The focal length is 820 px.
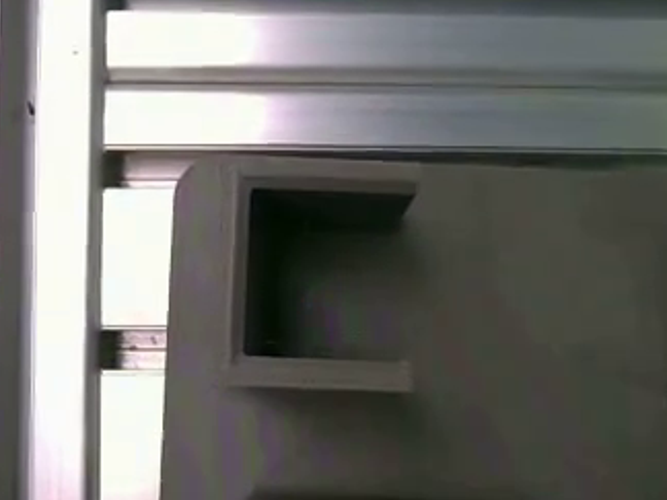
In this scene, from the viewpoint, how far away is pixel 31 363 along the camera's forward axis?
178mm

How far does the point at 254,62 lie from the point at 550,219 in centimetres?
7.4

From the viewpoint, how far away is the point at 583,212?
177 mm

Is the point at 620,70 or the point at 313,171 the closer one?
the point at 313,171

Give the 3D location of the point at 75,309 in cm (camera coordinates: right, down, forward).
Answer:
(-5.7, 1.3, 17.8)

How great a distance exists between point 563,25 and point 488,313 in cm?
6.9

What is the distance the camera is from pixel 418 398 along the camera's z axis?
172 millimetres

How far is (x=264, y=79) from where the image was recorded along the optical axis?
188 mm

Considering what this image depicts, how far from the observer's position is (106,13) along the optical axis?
0.619 feet

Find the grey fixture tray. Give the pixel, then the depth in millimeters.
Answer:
(581, 396), 172 millimeters

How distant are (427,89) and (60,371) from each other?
102mm

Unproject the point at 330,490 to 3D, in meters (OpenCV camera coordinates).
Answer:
(-0.001, 0.051, 0.169)

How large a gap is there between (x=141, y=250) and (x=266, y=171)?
55 millimetres

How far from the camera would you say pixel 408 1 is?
7.52 inches

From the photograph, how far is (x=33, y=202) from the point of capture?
18.2cm

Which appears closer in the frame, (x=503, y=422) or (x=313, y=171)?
(x=313, y=171)

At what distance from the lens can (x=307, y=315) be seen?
17.4 centimetres
